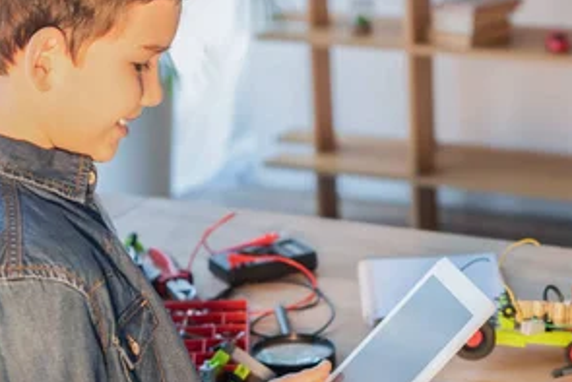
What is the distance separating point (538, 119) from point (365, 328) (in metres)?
2.70

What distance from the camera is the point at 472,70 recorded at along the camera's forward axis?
14.6 feet

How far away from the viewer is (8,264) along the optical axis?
1.20 meters

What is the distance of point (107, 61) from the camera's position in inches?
49.4

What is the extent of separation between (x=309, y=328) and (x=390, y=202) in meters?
2.87

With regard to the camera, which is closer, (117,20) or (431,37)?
(117,20)

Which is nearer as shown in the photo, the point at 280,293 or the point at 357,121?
the point at 280,293

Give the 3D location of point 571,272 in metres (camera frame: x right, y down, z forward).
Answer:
(0.41, 0.12, 1.97)

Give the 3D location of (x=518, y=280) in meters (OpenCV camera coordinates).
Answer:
(0.33, 0.13, 1.95)

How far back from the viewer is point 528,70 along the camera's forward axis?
438 cm

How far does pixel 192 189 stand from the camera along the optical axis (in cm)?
477

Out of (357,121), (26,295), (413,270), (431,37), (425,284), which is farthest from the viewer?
(357,121)

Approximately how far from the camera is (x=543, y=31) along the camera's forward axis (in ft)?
13.3

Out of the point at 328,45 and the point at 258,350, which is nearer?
the point at 258,350

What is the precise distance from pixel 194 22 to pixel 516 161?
3.52 ft

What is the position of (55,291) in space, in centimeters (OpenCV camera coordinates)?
(-20, 9, 121)

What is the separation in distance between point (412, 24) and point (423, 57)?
0.15 metres

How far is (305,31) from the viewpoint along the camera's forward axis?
163 inches

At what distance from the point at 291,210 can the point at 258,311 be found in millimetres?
2766

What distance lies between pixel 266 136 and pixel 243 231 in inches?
108

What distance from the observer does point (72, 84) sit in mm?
1256

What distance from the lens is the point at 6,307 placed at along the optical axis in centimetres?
119

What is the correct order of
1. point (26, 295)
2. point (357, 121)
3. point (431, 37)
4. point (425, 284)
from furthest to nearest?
point (357, 121) > point (431, 37) > point (425, 284) > point (26, 295)
